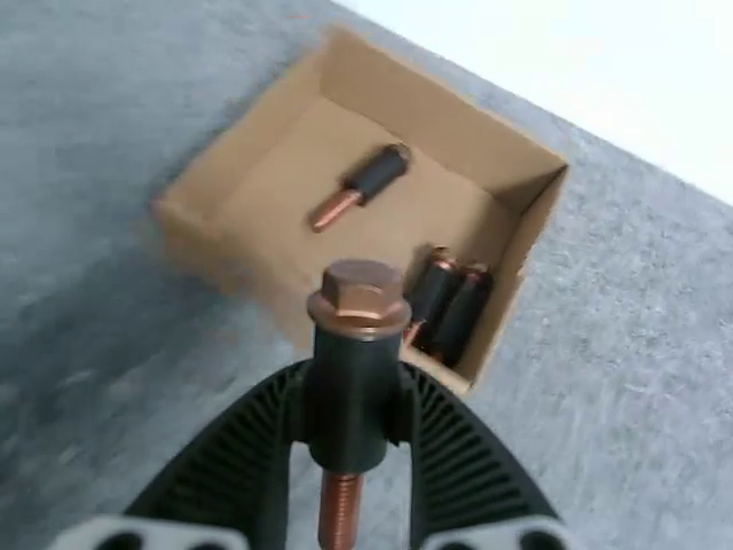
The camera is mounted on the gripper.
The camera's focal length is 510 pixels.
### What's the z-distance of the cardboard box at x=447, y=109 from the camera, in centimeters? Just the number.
29.9

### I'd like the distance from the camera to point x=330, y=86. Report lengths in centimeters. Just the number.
32.5

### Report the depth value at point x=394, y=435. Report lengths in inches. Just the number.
4.5

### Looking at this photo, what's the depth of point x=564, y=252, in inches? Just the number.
12.8

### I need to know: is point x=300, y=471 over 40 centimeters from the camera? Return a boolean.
False

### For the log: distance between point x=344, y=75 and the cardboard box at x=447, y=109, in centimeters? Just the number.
6.7

